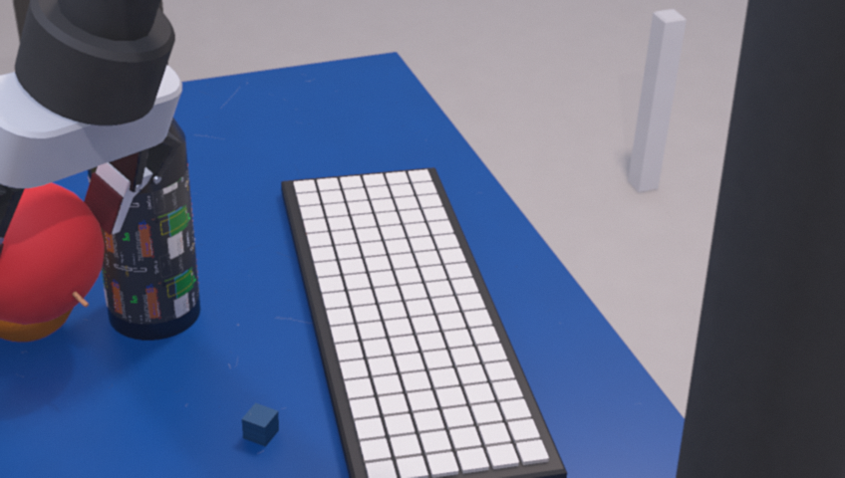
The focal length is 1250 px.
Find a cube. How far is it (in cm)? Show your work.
Location: (260, 424)
Edge pixels: (242, 418), (277, 431)
Apparent size = sqrt((277 - 242)^2 + (431 - 418)^2) = 37 px
Actual size ≈ 2.4 cm
Depth = focal length * actual size / apparent size = 1250 * 2.4 / 37 = 81.1 cm
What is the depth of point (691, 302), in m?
2.263
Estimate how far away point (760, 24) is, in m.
0.268
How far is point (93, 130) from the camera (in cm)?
60.0
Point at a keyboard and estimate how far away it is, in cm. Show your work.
Location: (412, 334)
Edge pixels: (320, 354), (498, 312)
Apparent size = sqrt((498 - 320)^2 + (354 - 312)^2) = 183 px
Actual size ≈ 13.2 cm
Depth = focal length * actual size / apparent size = 1250 * 13.2 / 183 = 90.2 cm
